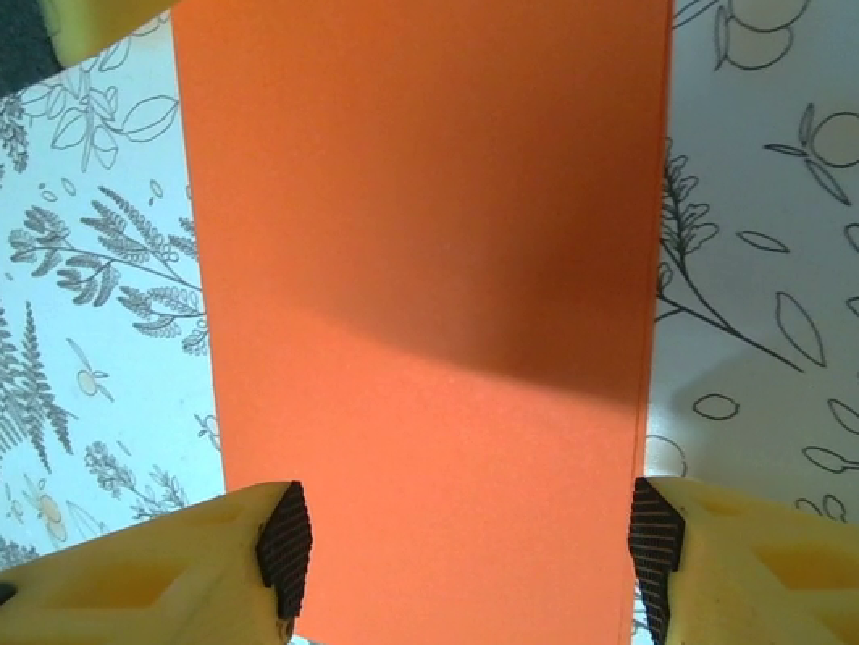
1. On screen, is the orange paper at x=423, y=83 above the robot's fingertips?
Yes.
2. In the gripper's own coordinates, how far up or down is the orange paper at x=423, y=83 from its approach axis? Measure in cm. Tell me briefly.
You'd move 5.5 centimetres up.
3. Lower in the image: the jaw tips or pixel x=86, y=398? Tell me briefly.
In the image, the jaw tips appear lower than pixel x=86, y=398.
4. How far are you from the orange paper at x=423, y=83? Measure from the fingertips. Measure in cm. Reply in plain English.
Straight-line range from the fingertips to the orange paper at x=423, y=83: 6.7 centimetres.
